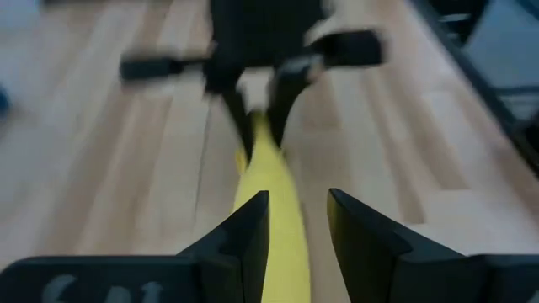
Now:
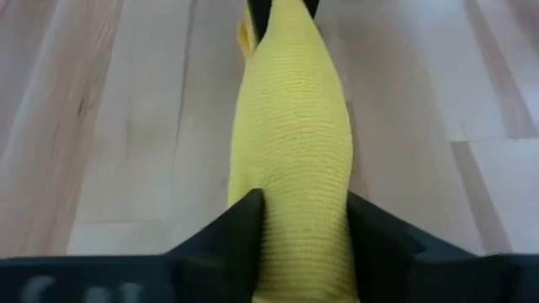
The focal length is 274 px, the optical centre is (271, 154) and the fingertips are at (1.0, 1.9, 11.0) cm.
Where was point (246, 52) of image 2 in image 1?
[240, 171]
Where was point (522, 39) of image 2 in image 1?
[417, 158]
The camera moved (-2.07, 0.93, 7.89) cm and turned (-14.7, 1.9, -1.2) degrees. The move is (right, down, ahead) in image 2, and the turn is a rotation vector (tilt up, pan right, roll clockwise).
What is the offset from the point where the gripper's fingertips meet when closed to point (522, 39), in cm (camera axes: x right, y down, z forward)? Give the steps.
Match in image 1: (417, 158)
Lens distortion: small
Corrected for the turn = (417, 158) rotated by (14.7, -1.9, 1.2) degrees = (410, 90)
Shift in x = 410 - 522 = -112 px
Pixels from centre = 410 - 271 = 139 px
Depth = (focal length * move right - pixels from centre * move ahead) / shift = (274 * (-2.07) - 139 * 7.89) / (-112) = (-567.18 - 1096.71) / (-112) = -1663.89 / (-112) = 14.9 cm
Right of the camera ≈ 13.8 cm
Down from the camera ≈ -6.3 cm
From the fingertips = (right, down, depth) - fingertips = (13.8, -6.3, 14.9) - (1.0, 1.9, 11.0) = (12.8, -8.2, 3.9) cm
Between the fingers? no
